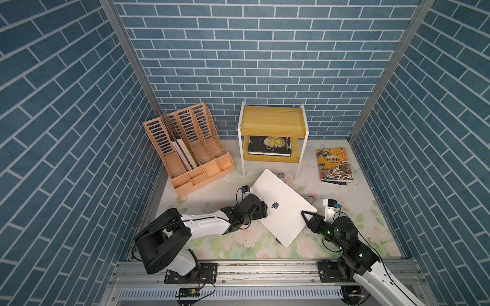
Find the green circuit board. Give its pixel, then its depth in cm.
(181, 292), 73.1 cm
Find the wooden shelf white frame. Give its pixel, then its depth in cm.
(291, 122), 84.2 cm
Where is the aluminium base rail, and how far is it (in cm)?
(246, 273), 76.4 cm
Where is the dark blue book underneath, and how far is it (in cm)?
(335, 182), 102.4 cm
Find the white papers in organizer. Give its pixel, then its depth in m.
(188, 162), 0.930 m
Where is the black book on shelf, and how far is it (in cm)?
(257, 145), 96.1 cm
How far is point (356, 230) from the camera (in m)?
0.61
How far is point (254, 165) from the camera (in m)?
1.10
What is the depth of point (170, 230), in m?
0.49
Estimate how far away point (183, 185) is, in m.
0.91
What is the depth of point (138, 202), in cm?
90.8
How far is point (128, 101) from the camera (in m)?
0.85
